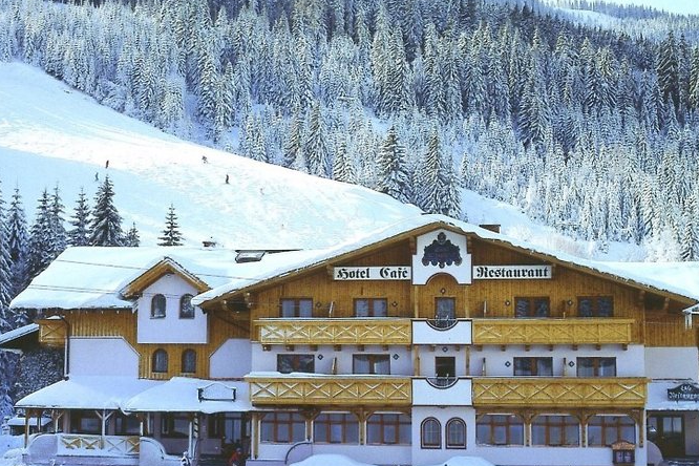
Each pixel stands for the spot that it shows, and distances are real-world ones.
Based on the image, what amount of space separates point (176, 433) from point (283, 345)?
6.09 m

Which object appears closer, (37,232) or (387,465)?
(387,465)

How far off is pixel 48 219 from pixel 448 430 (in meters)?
35.8

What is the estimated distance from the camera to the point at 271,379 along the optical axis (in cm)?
3908

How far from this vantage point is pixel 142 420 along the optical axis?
4163cm

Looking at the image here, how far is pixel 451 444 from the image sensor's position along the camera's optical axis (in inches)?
1545

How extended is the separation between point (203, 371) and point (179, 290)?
10.8 ft

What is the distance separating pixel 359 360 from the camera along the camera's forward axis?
40.5m

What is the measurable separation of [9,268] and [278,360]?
89.5ft

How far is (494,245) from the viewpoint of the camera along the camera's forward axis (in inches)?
1559

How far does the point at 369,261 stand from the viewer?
132 ft

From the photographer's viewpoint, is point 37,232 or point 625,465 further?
point 37,232

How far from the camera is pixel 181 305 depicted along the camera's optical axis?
4265 cm

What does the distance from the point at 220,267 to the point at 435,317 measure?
8.98 meters

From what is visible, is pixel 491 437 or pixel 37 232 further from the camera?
pixel 37 232

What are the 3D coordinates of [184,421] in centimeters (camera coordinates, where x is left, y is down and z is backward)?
(651, 742, -4270)

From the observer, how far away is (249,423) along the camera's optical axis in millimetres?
42410

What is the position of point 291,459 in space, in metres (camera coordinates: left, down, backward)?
(2.12, 8.23, -39.42)

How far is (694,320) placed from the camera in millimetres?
41249

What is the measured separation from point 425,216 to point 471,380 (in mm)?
6117

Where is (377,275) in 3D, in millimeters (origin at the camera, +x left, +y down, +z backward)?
(-1037, 1584, -40230)
